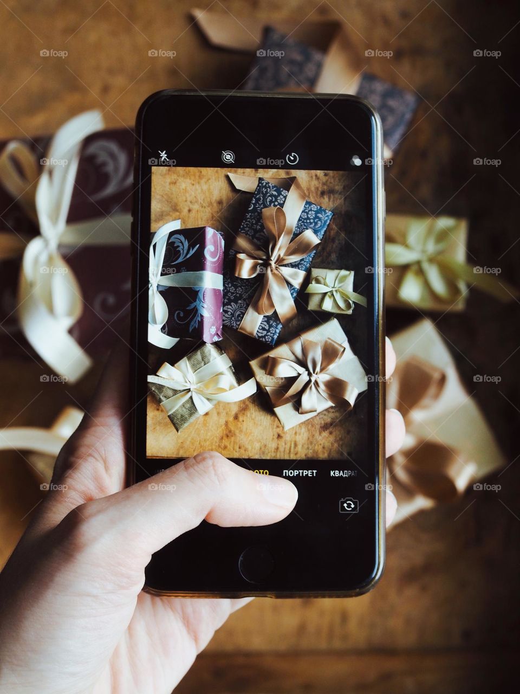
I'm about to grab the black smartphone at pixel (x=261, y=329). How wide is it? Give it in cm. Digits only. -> 7.0
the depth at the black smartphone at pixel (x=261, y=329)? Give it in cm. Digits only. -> 24.1
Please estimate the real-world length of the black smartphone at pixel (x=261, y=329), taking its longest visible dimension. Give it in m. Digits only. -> 0.140
